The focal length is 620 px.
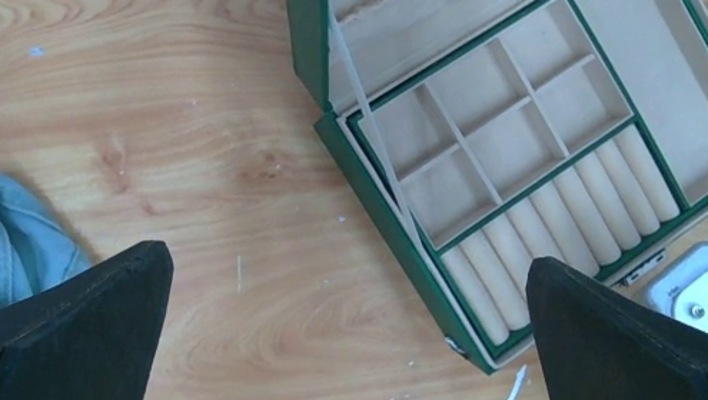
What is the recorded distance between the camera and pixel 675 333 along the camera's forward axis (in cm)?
9.5

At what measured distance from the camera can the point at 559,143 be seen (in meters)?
0.351

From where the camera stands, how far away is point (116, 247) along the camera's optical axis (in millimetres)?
364

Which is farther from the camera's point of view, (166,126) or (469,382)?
(469,382)

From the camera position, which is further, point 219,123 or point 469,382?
point 469,382

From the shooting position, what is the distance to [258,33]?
0.376 metres

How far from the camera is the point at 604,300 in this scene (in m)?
0.110

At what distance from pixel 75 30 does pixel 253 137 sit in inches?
4.76

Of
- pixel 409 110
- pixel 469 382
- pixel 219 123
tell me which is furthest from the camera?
pixel 469 382

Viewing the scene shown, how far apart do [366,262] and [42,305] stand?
0.974ft

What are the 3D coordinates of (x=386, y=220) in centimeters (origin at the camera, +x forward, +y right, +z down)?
(35.1, 1.8, 1.2)

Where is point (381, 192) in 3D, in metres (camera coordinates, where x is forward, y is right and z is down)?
(0.331, 0.014, -0.004)

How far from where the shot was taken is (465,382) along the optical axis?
404 millimetres

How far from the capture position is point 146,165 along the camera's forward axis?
366 mm

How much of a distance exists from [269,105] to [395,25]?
0.339ft

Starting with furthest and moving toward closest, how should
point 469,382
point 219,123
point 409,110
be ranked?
point 469,382
point 219,123
point 409,110

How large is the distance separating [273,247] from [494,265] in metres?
0.132

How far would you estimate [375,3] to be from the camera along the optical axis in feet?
0.916

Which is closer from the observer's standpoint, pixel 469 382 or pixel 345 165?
pixel 345 165

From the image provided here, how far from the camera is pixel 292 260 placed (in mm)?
383

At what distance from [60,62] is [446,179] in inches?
9.24

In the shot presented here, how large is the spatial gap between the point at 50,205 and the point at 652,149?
1.159ft

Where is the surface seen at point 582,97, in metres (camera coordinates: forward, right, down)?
(0.366, 0.136, -0.061)
